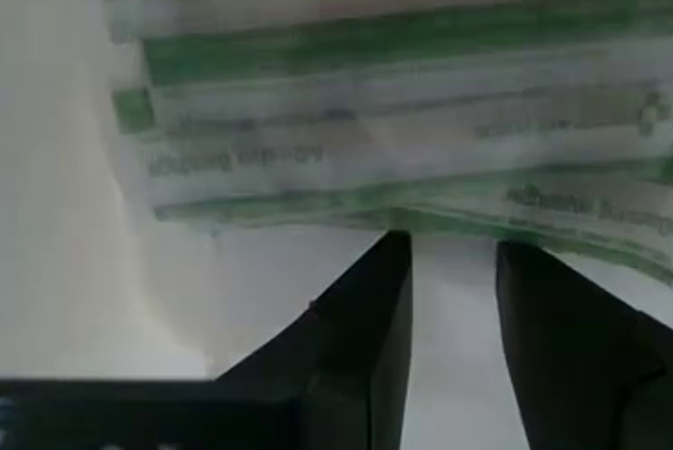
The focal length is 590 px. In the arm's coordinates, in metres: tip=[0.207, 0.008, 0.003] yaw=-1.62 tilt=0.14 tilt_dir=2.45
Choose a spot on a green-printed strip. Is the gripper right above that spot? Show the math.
Green-printed strip: pixel (517, 26)
Where the gripper would land: (464, 255)
Offset right in the image ≈ 0.006 m
Offset up in the image ≈ 0.043 m
Image right, in the arm's axes = (cos(yaw), sin(yaw)) = (cos(-1.62), sin(-1.62)) = (-0.049, -0.999)
Image up, in the arm's axes = (-sin(yaw), cos(yaw)) = (0.999, -0.049)
Move = offset right × image right + offset up × image up = 0.006 × (-0.049, -0.999) + 0.043 × (0.999, -0.049) = (0.043, -0.008) m
Target = tip + move = (0.207, 0.008) + (0.043, -0.008) = (0.250, 0.000) m
Length of the move = √(0.043² + (-0.008)²) = 0.044 m
Lined up (within 0.02 m)? 0.044 ≥ 0.02, so no
